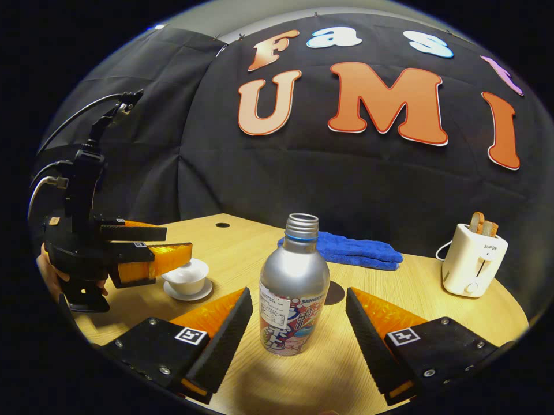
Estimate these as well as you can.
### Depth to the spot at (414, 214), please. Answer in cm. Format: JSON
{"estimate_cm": 39.4}

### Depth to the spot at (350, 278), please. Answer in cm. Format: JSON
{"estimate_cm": 33.9}

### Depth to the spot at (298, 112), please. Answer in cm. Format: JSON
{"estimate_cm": 49.5}

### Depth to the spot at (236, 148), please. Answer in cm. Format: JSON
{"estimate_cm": 63.9}

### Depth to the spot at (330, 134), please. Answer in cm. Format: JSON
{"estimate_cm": 46.1}

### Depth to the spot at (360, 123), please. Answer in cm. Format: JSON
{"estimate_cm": 40.7}

